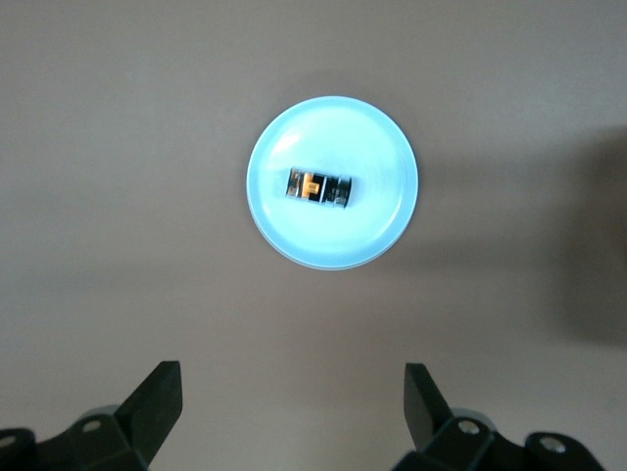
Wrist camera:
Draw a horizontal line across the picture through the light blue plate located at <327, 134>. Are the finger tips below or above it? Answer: below
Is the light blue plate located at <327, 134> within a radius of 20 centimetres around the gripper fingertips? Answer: no
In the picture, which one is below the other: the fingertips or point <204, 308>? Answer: the fingertips
